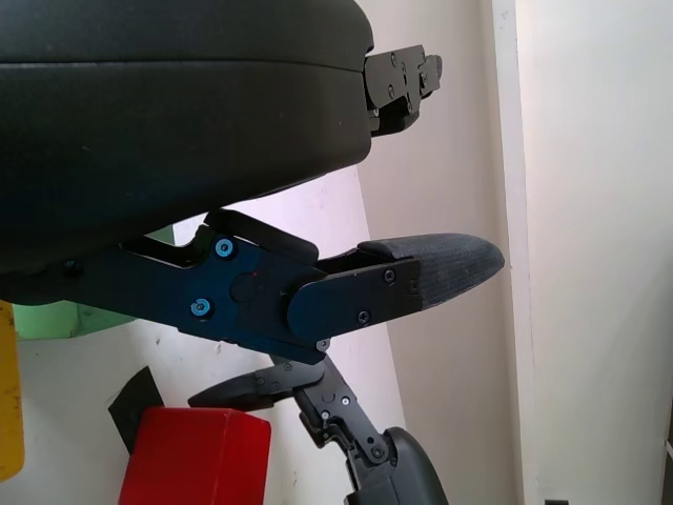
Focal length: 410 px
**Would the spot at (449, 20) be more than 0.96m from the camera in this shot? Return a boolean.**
false

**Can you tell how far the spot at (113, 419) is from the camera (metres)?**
0.170m

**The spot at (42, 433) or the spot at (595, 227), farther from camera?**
the spot at (595, 227)

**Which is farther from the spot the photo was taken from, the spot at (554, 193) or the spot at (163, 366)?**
the spot at (554, 193)

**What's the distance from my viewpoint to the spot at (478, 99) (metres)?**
0.466m

